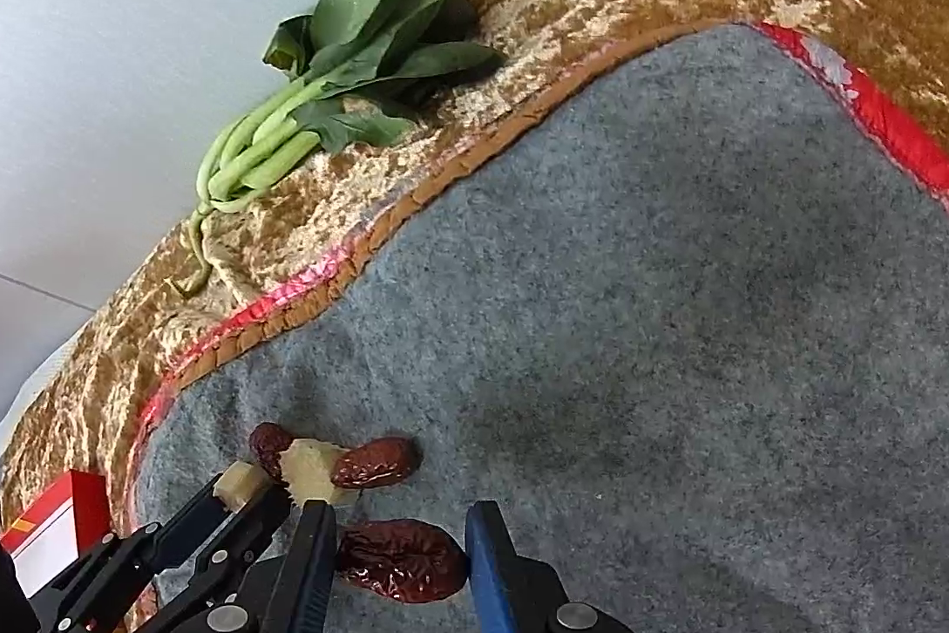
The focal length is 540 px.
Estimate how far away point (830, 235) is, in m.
0.115
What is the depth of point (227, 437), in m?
0.255
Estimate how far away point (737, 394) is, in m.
0.131
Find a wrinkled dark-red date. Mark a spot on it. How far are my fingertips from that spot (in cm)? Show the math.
Where the fingertips would meet: at (401, 525), depth ~ 12.9 cm
Wrinkled dark-red date: at (404, 560), depth ~ 11.0 cm
Ahead = object depth - fingertip depth = 11.0 - 12.9 = -1.9 cm
Right of the fingertips ~ 0.0 cm
Down from the fingertips ~ 0.3 cm
Total distance = sqrt(ahead**2 + right**2 + down**2) = sqrt((-1.9)**2 + 0.0**2 + 0.3**2) = 1.9 cm
